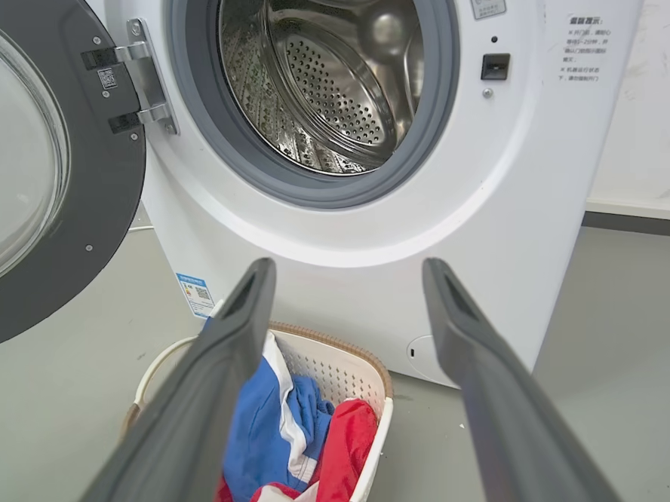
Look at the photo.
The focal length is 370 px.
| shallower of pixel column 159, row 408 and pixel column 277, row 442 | pixel column 159, row 408 |
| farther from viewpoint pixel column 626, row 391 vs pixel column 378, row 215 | pixel column 626, row 391 |
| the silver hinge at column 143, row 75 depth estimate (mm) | 468 |
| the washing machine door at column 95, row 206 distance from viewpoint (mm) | 482 |
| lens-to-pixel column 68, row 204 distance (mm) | 460 |
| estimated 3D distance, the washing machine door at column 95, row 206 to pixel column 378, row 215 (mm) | 364 |
